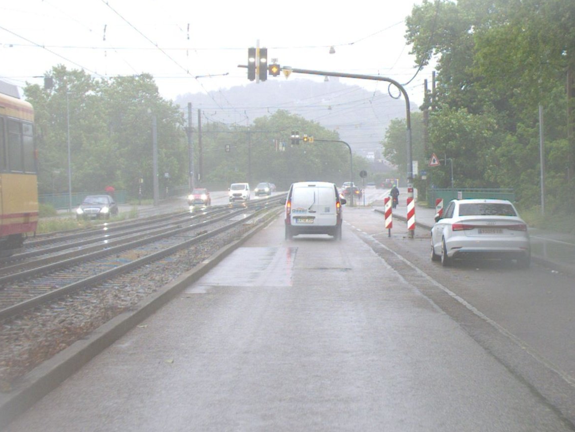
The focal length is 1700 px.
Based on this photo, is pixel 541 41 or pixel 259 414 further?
pixel 541 41

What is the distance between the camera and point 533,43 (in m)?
58.2

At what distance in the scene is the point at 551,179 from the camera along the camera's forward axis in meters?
72.4

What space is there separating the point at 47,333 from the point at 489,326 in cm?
492

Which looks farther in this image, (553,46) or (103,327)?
(553,46)

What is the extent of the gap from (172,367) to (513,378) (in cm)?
289

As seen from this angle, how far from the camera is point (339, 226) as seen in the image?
51.2m

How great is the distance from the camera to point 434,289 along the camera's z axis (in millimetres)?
26269

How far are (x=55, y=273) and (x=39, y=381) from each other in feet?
61.3

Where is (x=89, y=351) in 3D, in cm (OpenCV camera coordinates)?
(-170, 115, 1463)

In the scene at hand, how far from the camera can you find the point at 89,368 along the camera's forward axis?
46.5 feet

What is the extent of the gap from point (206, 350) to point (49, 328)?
9.74ft

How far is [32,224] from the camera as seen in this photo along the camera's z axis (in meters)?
35.4

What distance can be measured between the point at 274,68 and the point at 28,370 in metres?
45.9

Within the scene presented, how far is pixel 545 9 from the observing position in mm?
49922

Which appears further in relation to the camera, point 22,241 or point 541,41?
point 541,41

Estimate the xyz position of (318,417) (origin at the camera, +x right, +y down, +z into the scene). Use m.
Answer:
(0.21, 1.32, 11.22)

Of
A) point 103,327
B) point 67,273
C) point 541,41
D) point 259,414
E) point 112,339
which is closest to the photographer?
point 259,414

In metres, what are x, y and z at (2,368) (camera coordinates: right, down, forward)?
(-2.33, 1.24, 13.95)

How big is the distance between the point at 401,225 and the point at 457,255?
22183mm

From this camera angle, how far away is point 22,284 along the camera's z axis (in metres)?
27.3

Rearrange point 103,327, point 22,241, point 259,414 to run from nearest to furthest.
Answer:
1. point 259,414
2. point 103,327
3. point 22,241

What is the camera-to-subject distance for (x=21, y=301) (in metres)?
23.4
